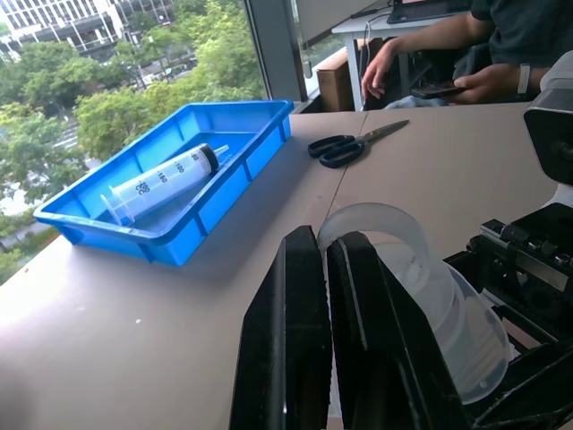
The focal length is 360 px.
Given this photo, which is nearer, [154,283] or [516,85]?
[154,283]

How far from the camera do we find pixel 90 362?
1.065 feet

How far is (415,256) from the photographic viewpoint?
10.4 cm

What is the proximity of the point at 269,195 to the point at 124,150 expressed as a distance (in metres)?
0.26

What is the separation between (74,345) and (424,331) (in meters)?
0.38

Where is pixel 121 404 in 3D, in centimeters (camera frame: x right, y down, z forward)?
(-13.4, 14.9, 28.4)

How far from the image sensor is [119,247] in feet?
1.43

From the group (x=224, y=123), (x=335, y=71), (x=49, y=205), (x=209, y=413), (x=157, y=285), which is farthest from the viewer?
(x=335, y=71)

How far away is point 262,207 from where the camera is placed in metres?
0.46

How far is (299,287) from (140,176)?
0.47 metres

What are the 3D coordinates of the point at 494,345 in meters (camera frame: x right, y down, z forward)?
(0.061, 0.038, 0.107)

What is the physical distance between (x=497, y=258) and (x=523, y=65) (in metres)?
0.70

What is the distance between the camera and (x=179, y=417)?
10.44 inches

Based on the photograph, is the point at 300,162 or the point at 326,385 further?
the point at 300,162

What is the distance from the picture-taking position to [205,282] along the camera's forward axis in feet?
1.23

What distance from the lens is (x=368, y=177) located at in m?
0.46

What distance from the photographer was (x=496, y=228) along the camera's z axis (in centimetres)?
14.9

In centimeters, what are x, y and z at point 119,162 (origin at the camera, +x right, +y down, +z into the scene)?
(-26.0, -8.5, 54.7)

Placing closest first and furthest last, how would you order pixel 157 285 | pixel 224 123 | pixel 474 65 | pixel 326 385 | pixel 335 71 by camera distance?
pixel 326 385 → pixel 157 285 → pixel 224 123 → pixel 474 65 → pixel 335 71

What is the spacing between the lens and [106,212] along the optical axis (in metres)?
0.52

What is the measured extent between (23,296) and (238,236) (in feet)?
0.88

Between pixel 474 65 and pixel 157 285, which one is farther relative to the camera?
pixel 474 65

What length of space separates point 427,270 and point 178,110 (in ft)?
2.02
